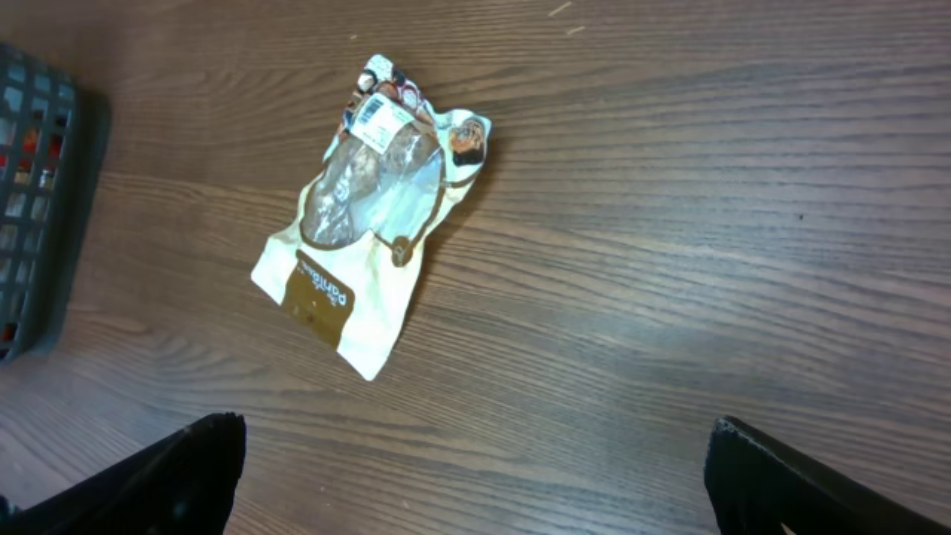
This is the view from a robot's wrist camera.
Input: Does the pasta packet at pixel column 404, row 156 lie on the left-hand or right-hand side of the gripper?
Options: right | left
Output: left
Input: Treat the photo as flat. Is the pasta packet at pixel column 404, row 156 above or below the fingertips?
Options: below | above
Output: above
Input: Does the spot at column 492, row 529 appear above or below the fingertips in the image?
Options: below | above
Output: below
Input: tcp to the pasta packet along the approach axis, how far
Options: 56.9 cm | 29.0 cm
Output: 29.0 cm
